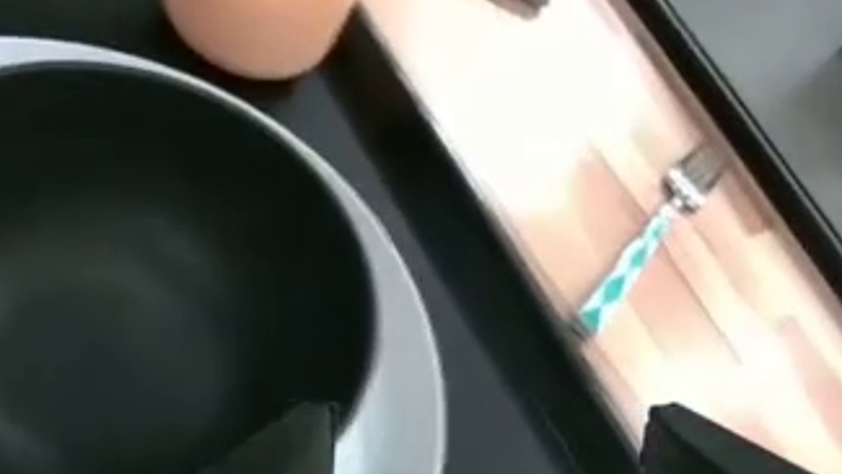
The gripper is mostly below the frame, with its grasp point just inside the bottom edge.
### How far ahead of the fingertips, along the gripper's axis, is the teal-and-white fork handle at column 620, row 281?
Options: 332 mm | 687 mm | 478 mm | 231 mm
332 mm

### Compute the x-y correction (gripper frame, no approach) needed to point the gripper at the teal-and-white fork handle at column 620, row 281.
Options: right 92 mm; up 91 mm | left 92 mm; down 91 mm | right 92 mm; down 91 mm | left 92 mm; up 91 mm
right 92 mm; down 91 mm

